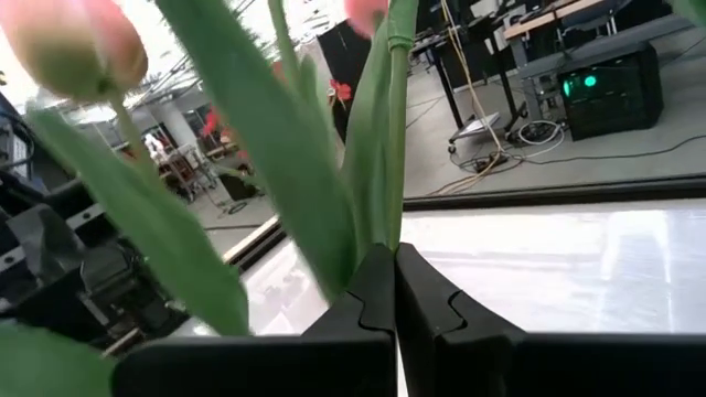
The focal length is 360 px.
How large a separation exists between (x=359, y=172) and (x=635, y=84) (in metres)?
2.749

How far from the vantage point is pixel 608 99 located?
7.524 ft

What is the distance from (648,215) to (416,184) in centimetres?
266.7

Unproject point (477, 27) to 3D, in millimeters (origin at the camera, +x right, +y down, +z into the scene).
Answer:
(943, -1376, 2807)

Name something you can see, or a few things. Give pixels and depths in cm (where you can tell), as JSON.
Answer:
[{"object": "green tulip stem", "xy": [395, 188], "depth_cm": 11.9}, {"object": "pink bloom", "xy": [77, 47]}]

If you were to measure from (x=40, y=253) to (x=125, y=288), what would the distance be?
29.0 cm

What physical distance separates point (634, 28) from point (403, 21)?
3120 millimetres

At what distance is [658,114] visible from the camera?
2.252 m

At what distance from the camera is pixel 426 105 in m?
5.007

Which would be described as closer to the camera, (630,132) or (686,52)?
(630,132)

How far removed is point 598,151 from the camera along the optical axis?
7.361ft

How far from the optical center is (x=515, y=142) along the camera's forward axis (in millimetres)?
2876

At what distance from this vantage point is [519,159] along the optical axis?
2.595 m

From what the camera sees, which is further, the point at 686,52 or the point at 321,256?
the point at 686,52

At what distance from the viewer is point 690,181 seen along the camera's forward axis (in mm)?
373

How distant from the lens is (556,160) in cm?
236.6

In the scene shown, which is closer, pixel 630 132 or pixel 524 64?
pixel 630 132

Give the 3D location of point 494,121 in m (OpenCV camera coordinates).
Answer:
(1.231, -0.711, 3.203)
